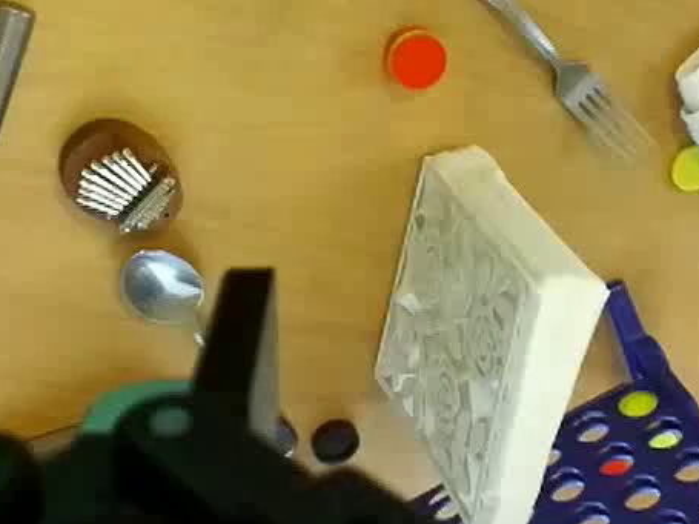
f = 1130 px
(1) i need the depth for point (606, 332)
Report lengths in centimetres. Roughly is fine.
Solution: 78
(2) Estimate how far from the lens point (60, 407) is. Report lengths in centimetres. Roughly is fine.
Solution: 69
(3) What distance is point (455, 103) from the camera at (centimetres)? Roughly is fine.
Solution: 66
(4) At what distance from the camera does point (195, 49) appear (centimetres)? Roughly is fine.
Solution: 60
